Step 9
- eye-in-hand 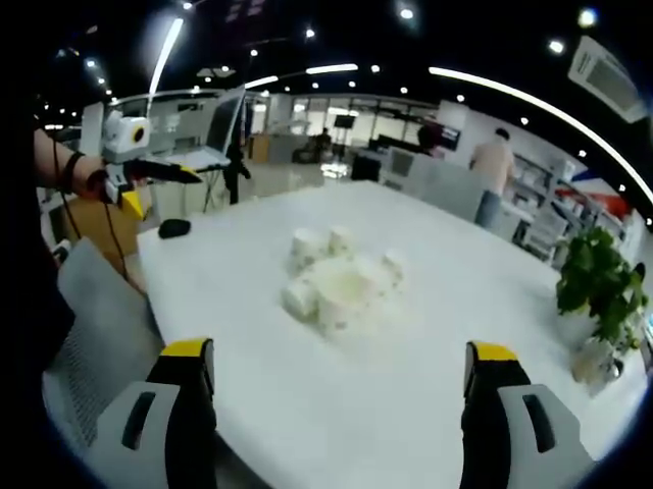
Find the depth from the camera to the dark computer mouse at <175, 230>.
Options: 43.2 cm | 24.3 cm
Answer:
43.2 cm
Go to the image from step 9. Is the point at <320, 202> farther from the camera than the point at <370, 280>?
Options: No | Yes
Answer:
Yes
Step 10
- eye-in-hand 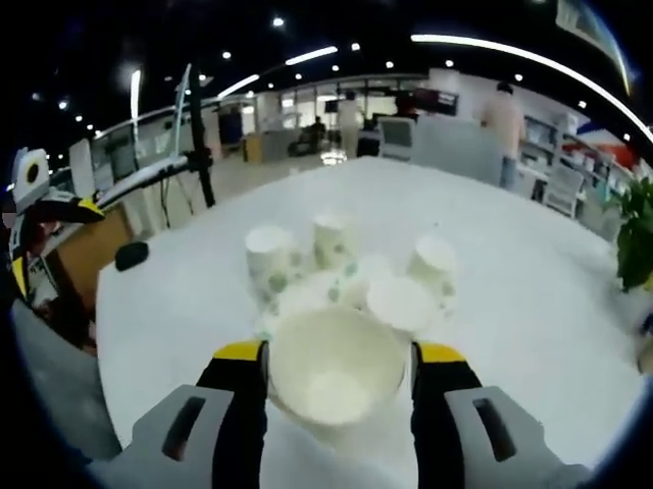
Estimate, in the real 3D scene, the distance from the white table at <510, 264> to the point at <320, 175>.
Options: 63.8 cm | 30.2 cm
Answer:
63.8 cm
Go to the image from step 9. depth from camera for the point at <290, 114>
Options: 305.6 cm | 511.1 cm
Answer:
511.1 cm
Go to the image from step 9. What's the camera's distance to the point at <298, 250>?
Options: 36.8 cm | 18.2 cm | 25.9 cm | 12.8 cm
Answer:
36.8 cm
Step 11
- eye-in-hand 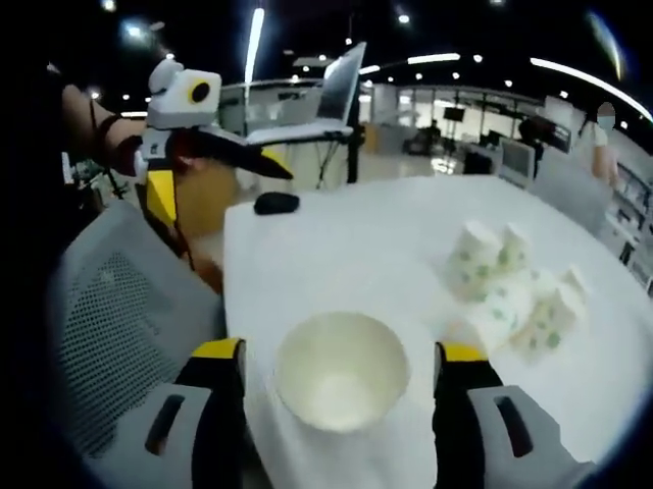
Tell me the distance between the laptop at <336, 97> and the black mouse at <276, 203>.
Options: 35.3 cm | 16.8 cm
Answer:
35.3 cm
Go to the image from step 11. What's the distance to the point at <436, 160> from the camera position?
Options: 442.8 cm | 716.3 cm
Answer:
442.8 cm
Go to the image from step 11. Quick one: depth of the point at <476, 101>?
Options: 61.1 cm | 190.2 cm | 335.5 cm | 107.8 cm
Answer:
335.5 cm
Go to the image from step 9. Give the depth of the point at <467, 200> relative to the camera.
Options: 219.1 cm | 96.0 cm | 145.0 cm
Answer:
96.0 cm
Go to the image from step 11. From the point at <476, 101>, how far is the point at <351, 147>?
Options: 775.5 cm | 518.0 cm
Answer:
518.0 cm
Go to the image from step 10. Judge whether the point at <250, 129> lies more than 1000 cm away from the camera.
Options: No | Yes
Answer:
No
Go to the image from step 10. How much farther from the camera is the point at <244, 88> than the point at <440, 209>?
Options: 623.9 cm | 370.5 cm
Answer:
370.5 cm
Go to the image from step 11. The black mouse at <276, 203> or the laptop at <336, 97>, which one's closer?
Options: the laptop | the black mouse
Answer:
the black mouse
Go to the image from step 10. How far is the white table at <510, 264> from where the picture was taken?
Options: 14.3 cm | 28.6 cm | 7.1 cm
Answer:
28.6 cm
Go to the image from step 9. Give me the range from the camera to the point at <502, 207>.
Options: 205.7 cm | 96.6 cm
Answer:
205.7 cm
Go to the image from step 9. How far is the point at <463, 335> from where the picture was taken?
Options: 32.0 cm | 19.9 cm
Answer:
32.0 cm
